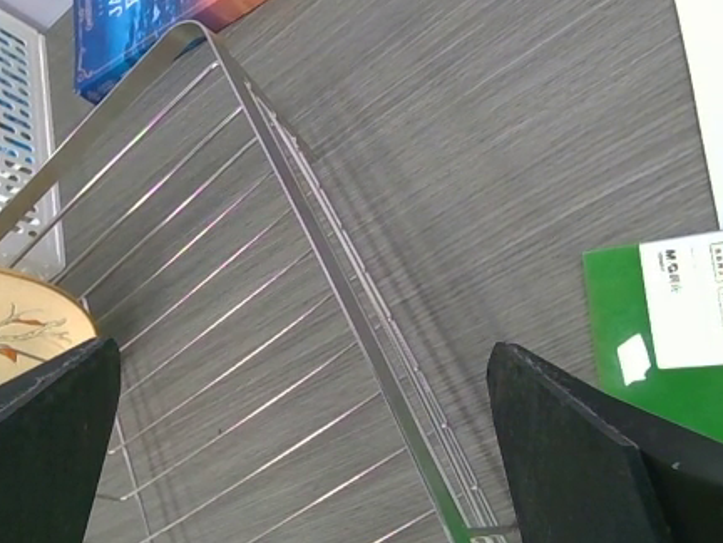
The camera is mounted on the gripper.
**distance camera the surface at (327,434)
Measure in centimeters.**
The depth is 35.5 centimeters.

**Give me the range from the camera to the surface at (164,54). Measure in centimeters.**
It's 32.1 centimeters away.

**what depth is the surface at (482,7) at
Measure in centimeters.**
Roughly 37.0 centimeters from the viewpoint.

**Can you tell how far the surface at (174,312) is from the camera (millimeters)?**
It's roughly 433 millimeters from the lens.

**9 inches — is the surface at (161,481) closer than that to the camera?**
no

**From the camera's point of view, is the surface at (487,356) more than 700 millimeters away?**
no

